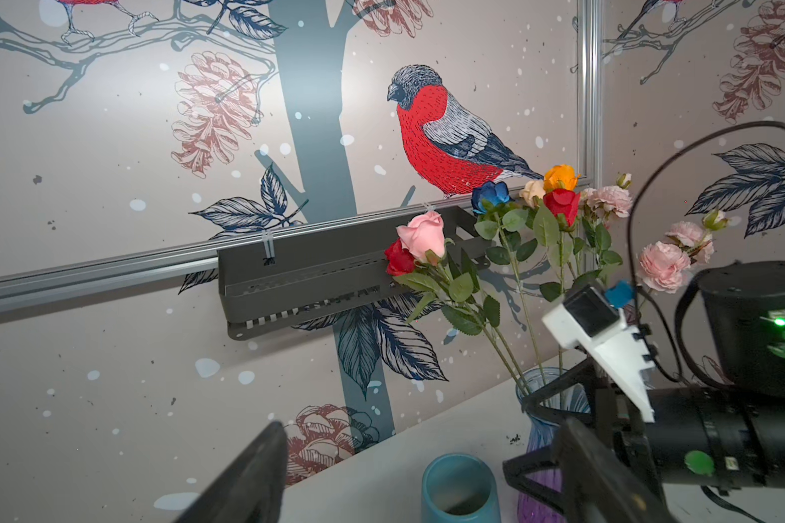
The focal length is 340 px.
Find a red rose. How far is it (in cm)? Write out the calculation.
Position in the image: (560, 200)
Opposite edges: (544, 196), (577, 211)
Apparent size = √((577 - 544)² + (211 - 196)²) = 36 px
Physical size ≈ 5.0 cm
Depth = focal length · physical size / apparent size = 340 · 5.0 / 36 = 47.2 cm
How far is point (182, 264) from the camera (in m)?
0.470
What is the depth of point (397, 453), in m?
0.645
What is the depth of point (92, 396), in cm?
47.6
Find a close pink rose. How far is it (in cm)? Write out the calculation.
Position in the image: (424, 237)
Opposite edges: (405, 246), (443, 231)
Apparent size = √((443 - 405)² + (246 - 231)²) = 41 px
Physical size ≈ 4.8 cm
Depth = focal length · physical size / apparent size = 340 · 4.8 / 41 = 39.8 cm
